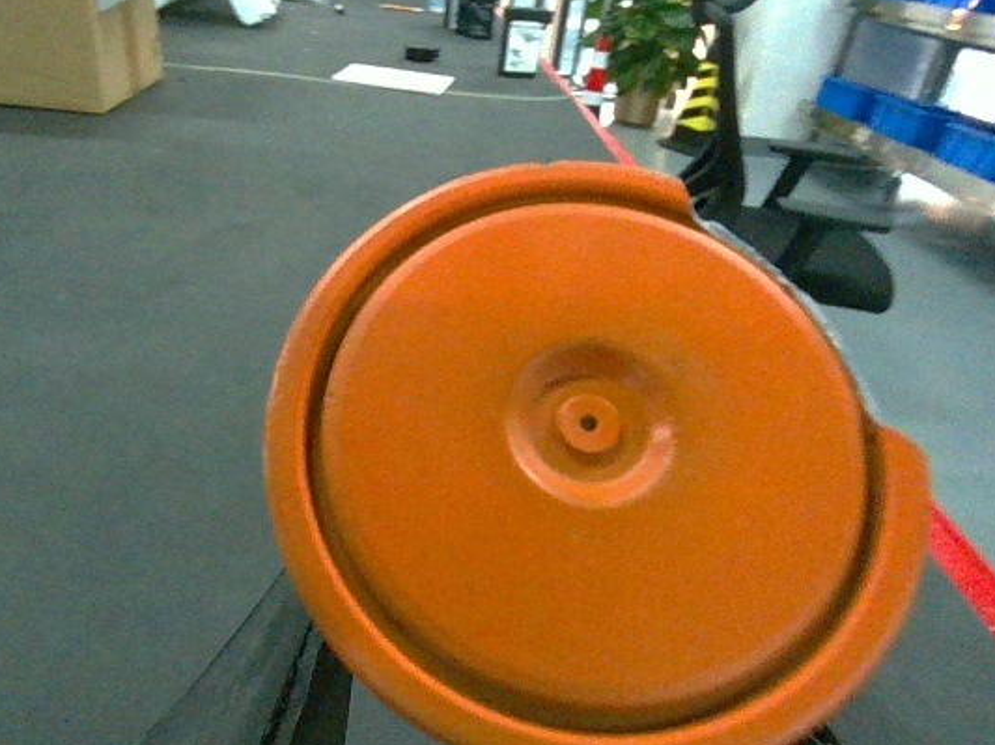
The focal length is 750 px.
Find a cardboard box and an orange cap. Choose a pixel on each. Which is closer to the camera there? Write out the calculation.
Cardboard box: pixel (62, 10), depth ≈ 100.2 cm
Orange cap: pixel (598, 514), depth ≈ 6.6 cm
Compare the depths: 6.6 < 100.2
Answer: orange cap
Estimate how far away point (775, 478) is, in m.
0.065
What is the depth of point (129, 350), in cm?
57.9
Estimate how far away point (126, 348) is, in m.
0.581
